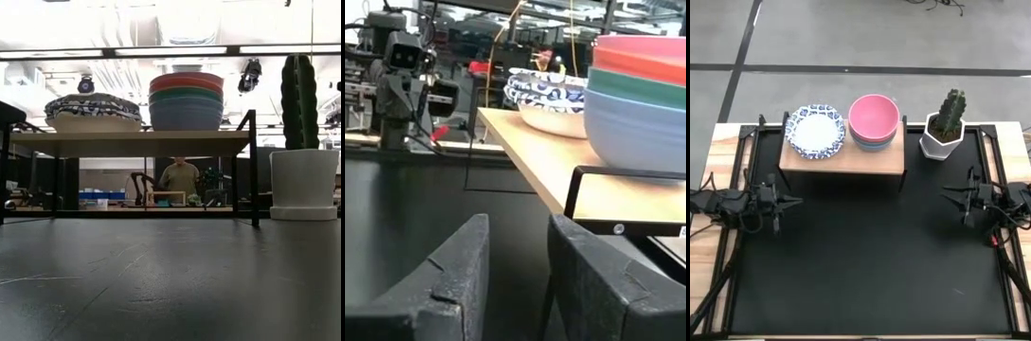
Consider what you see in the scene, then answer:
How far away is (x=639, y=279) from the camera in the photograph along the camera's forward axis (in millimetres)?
69

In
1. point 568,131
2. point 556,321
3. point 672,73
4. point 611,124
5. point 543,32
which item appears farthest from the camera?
point 543,32

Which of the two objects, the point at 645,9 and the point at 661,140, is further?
the point at 645,9

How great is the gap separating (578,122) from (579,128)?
0.037ft

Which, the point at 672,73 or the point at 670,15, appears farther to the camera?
the point at 670,15

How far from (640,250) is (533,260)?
0.183 m

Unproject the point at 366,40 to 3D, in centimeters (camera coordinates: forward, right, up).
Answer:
(57.2, -24.5, 21.4)

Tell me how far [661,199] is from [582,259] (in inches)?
8.43

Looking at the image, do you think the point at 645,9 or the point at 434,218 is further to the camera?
the point at 645,9

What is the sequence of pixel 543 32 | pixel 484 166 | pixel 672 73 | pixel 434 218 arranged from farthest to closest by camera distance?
pixel 543 32 > pixel 484 166 > pixel 434 218 > pixel 672 73

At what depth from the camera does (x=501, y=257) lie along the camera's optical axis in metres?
0.440

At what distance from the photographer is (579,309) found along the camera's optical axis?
0.269 feet

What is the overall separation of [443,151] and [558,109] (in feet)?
1.373

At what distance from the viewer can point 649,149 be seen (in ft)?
0.969

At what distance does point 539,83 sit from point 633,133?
0.174m

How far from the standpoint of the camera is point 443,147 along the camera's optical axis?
0.809 metres

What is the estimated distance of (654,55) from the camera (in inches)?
11.34

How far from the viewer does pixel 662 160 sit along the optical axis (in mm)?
298

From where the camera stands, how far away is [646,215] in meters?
0.239

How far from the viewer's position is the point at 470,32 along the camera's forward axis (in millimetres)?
4846

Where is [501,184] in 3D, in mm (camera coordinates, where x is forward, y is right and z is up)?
(691, -29, -28)

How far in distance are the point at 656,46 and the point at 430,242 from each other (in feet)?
1.077

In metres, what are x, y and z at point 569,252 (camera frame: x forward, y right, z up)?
(0.086, 0.013, -0.020)
